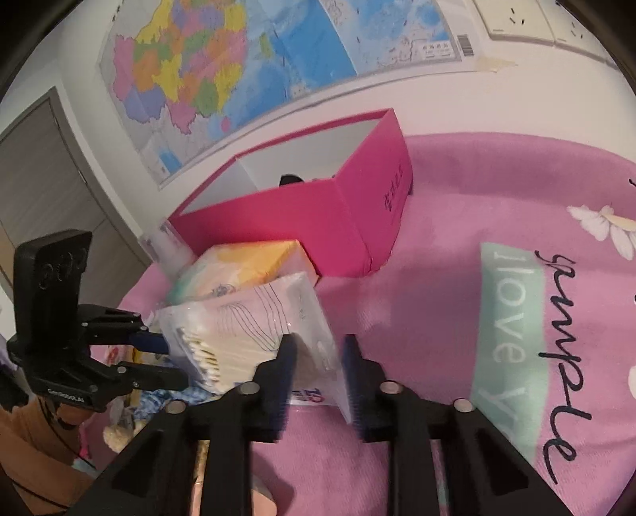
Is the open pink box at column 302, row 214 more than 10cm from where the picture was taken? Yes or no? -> Yes
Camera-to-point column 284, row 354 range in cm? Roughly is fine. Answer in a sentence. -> From the viewpoint of this photo, point column 284, row 354 is 10cm away.
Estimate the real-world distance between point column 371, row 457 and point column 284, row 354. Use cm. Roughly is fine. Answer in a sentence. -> The 3D distance between point column 371, row 457 and point column 284, row 354 comes to 7cm.
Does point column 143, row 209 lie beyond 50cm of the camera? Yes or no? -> Yes
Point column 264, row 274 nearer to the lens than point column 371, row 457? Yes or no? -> No
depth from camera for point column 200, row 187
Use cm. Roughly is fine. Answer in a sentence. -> The camera depth at point column 200, row 187 is 33cm.
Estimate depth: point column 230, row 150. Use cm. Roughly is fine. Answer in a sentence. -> In camera coordinates, point column 230, row 150 has a depth of 42cm.
